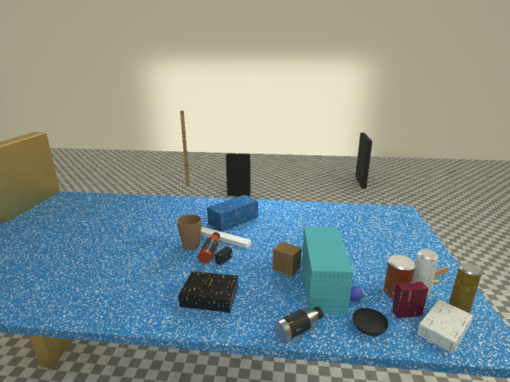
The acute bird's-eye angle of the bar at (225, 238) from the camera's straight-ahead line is 62 deg.
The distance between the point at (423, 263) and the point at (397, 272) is 3.1 inches.
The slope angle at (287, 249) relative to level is 2 deg.
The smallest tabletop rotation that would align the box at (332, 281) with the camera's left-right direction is 87 deg.
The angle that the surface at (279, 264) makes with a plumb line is 0 deg.
